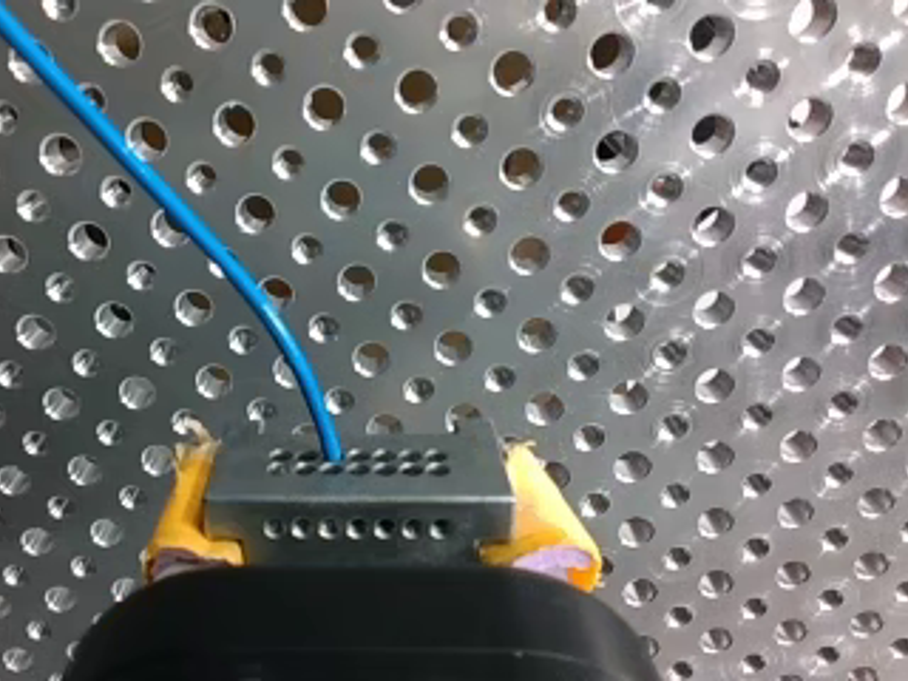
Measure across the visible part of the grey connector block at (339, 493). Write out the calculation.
True size ≈ 4.2 cm
Edge pixels: (208, 493), (512, 493)
Size in the image = 512 - 208 = 304 px
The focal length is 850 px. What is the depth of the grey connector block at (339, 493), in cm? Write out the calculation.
Depth = focal length × true size / size in the image = 850 × 4.2 / 304 = 11.7 cm
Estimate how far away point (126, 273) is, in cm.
20.2
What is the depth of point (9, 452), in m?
0.225
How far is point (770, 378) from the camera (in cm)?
20.6
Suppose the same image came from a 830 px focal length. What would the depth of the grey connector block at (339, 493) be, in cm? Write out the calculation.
Depth = focal length × true size / size in the image = 830 × 4.2 / 304 = 11.5 cm
